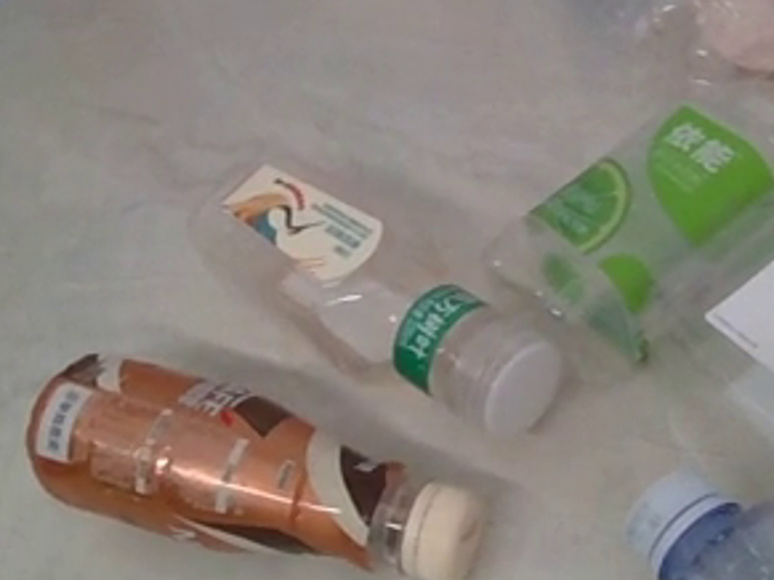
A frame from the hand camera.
Is the copper-labelled bottle at [198, 461] skinnier than 0.9 inches? True or false?
False

Tell me whether the small white-capped bottle at [280, 230] needs to go down or up in the image to reach the copper-labelled bottle at [198, 461].
Down

which direction does the copper-labelled bottle at [198, 461] have to move sideways to be centered in the pic?
Right

